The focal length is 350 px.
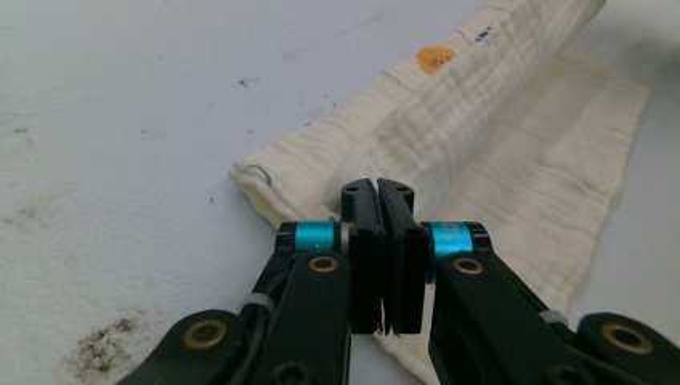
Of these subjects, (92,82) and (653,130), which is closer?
(92,82)

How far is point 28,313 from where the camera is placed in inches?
4.98

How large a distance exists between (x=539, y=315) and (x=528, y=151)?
0.596 ft

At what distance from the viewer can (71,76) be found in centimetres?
20.2

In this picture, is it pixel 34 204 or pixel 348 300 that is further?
pixel 34 204

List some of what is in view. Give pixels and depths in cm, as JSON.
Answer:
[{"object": "cloth", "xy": [515, 161], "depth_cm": 20.6}]

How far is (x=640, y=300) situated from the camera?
16.2 cm

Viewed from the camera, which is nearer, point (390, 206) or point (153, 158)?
point (390, 206)

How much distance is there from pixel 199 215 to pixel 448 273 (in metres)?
0.124

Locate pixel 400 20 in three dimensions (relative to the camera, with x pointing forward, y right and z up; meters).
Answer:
(0.290, 0.050, 0.144)

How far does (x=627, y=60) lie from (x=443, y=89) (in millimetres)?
242

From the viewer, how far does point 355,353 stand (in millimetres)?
133

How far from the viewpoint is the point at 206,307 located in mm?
136

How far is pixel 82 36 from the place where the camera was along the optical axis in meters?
0.226

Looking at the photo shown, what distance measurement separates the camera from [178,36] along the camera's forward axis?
0.783 feet

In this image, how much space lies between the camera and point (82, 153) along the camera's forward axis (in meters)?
0.171

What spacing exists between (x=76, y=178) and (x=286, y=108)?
112 millimetres

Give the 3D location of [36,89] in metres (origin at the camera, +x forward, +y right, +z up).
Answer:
(0.193, -0.170, 0.058)
